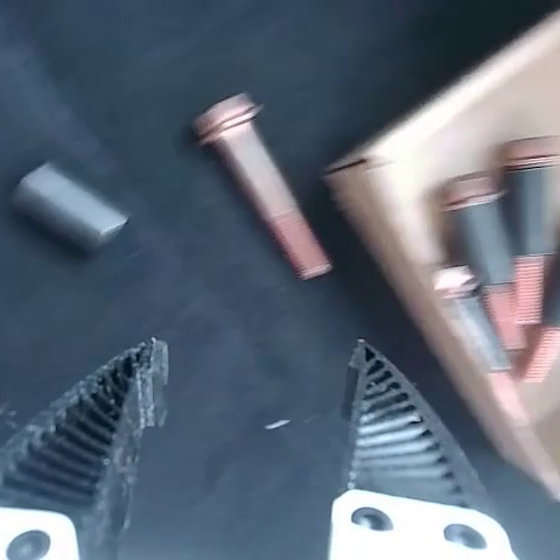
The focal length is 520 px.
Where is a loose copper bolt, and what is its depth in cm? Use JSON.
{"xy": [263, 187], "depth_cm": 20.1}
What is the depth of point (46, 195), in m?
0.188
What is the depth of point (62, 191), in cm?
18.8
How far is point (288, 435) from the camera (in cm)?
22.3
